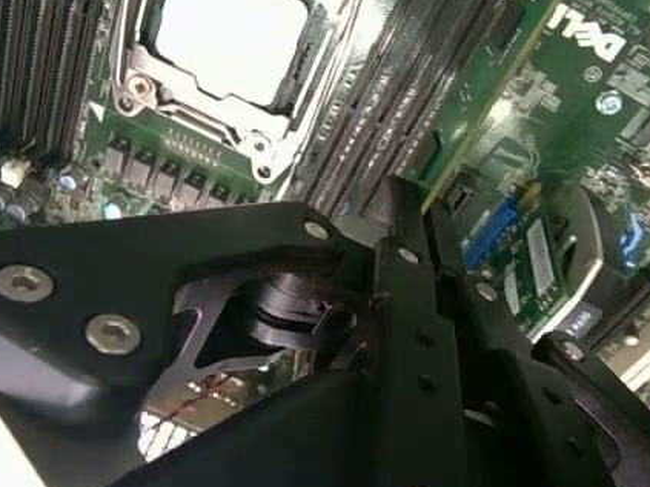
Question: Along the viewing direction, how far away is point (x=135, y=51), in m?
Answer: 0.210 metres

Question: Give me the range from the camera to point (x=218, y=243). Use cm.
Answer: 10.2 centimetres

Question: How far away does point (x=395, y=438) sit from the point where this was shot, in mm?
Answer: 73 millimetres

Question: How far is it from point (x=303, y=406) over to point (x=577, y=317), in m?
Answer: 0.105 metres

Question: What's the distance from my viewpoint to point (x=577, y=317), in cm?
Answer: 16.0 centimetres

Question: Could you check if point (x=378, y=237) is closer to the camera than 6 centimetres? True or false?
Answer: false

